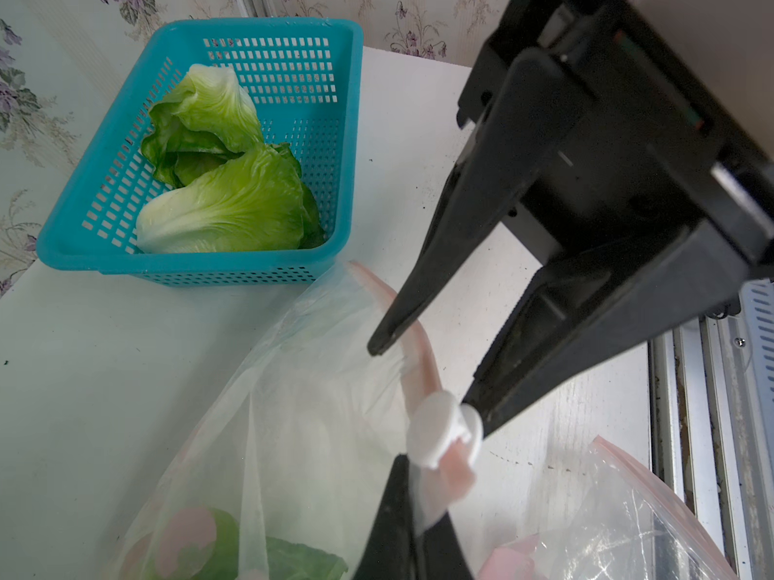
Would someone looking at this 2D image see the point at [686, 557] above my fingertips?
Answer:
No.
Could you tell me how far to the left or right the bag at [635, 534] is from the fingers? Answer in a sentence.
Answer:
It comes to 7.3 in to the right.
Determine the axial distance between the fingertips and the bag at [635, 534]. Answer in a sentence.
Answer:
It's 3.6 in.
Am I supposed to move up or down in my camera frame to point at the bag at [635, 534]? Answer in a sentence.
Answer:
That's a move down.
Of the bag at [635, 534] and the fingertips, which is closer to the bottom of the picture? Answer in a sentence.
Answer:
The bag at [635, 534] is nearer the bottom of the picture than the fingertips.
